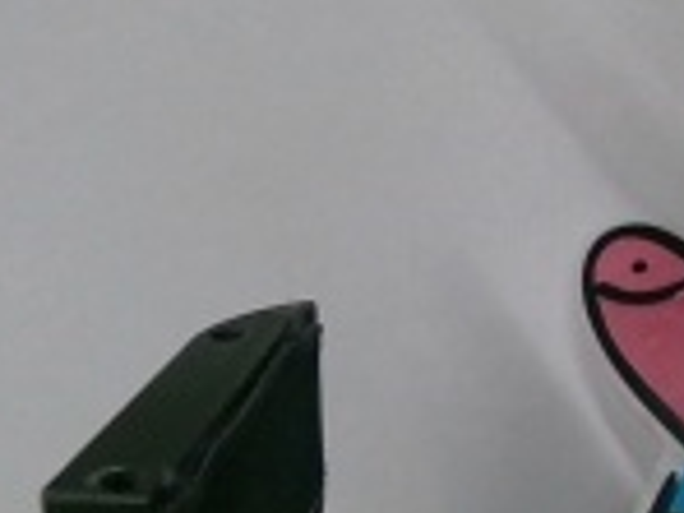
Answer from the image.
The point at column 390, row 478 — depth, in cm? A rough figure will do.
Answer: Approximately 14 cm.
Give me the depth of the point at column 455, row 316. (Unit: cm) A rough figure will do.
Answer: Depth: 15 cm.
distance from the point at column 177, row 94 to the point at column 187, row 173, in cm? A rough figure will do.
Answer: Close to 2 cm.
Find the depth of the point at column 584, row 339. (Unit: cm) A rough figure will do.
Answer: 14 cm or so.
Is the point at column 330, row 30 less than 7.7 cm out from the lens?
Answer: No
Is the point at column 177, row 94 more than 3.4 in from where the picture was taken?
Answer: Yes
